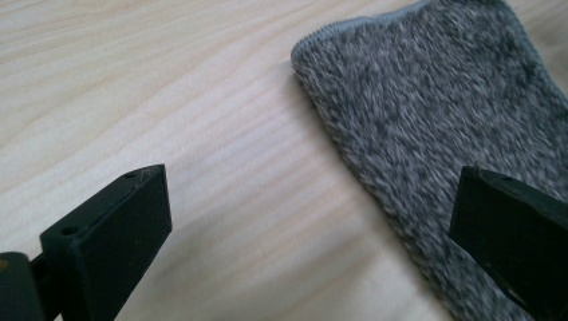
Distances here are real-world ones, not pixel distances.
The direct distance between point (118, 147) and point (105, 107) works out to 2 cm.
Point (50, 70) appears at a camera distance of 13 cm.
Point (436, 229) has a depth from the camera of 12 cm.
